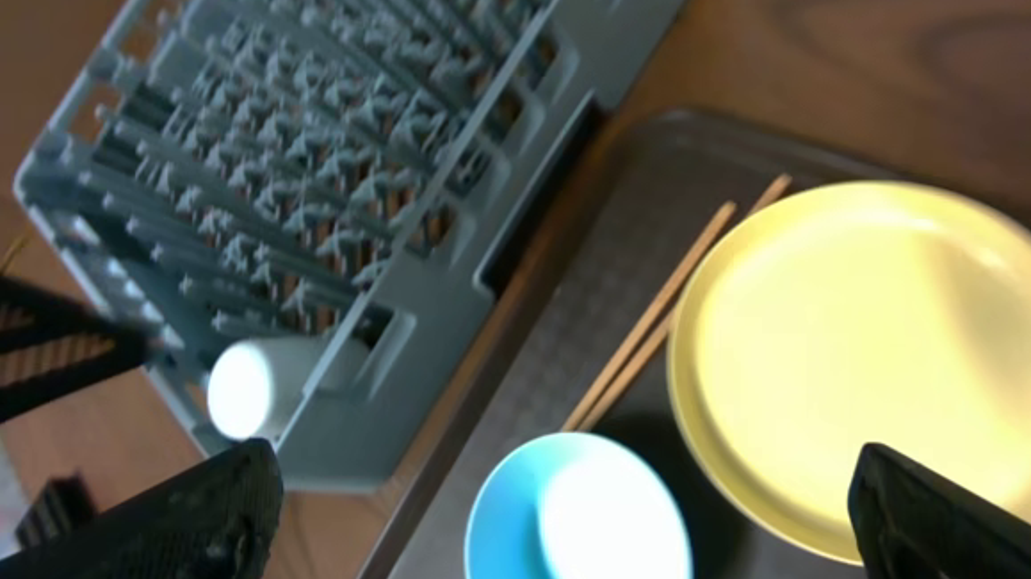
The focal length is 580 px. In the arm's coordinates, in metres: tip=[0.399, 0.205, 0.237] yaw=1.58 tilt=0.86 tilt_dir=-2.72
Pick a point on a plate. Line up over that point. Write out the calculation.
Plate: pixel (889, 321)
Where the gripper would land: (748, 491)
Error right in the image ≈ 0.077 m
Error up in the image ≈ 0.082 m
Image right, in the arm's axes = (cos(yaw), sin(yaw)) = (cos(1.58), sin(1.58)) = (-0.009, 1.000)
Image up, in the arm's axes = (-sin(yaw), cos(yaw)) = (-1.000, -0.009)
Move = error right × image right + error up × image up = 0.077 × (-0.009, 1.000) + 0.082 × (-1.000, -0.009) = (-0.083, 0.076) m
Target = tip + move = (0.399, 0.205) + (-0.083, 0.076) = (0.316, 0.281) m
Length of the move = √((-0.083)² + 0.076²) = 0.113 m
Lined up before the move (within 0.02 m)? 0.113 ≥ 0.02, so no
